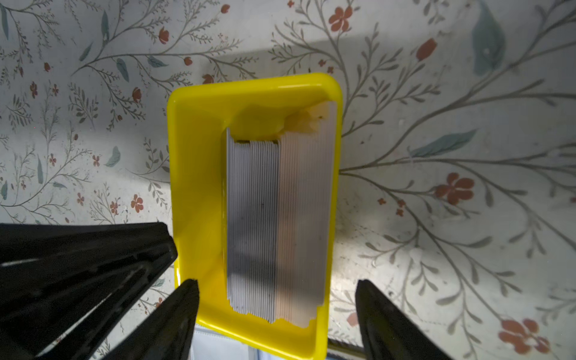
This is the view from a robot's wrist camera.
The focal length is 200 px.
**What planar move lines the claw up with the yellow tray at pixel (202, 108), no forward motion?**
Left: 4.3 cm / up: 6.7 cm

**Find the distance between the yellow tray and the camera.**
Approximately 12.0 cm

